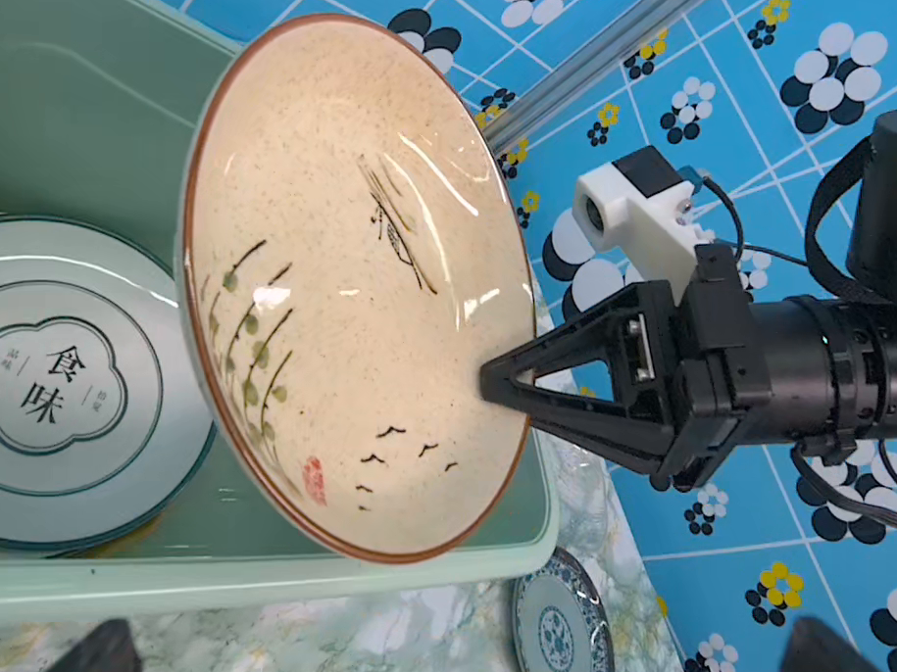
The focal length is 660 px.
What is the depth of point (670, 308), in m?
0.28
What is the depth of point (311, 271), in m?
0.23
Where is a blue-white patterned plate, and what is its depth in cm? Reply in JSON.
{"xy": [563, 632], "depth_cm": 65.3}
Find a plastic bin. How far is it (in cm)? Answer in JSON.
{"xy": [0, 81], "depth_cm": 31.9}
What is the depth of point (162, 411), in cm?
40.2
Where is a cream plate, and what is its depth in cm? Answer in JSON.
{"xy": [353, 257], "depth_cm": 24.9}
